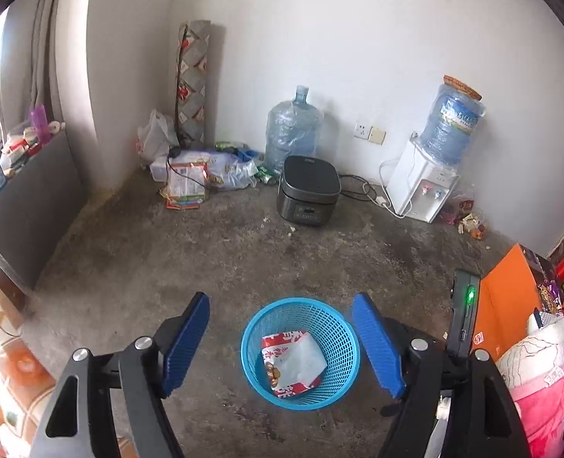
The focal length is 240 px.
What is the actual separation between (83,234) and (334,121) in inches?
53.02

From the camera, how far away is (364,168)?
1.32 metres

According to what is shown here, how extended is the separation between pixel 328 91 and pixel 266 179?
0.57m

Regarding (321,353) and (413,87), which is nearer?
(321,353)

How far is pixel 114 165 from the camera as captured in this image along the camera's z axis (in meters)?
0.92

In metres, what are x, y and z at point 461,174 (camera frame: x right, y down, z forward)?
(1.124, -0.355, 1.144)

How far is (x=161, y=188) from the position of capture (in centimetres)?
102.5

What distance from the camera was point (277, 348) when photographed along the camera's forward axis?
546 mm

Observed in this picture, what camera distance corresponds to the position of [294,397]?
46.9 cm

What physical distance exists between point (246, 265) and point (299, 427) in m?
0.56

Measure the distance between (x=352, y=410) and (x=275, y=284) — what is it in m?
0.48

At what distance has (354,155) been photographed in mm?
1277

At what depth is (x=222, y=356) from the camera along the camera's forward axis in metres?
0.58

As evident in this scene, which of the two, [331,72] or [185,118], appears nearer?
[331,72]

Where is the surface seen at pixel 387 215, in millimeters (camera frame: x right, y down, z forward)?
(560, -74, 1168)

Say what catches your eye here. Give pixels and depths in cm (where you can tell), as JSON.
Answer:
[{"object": "orange box", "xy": [506, 298]}, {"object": "dark cabinet", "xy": [31, 202]}, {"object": "blue mesh waste basket", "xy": [340, 325]}, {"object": "black rice cooker", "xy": [308, 190], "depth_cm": 86.1}]

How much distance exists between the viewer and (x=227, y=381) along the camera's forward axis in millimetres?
534
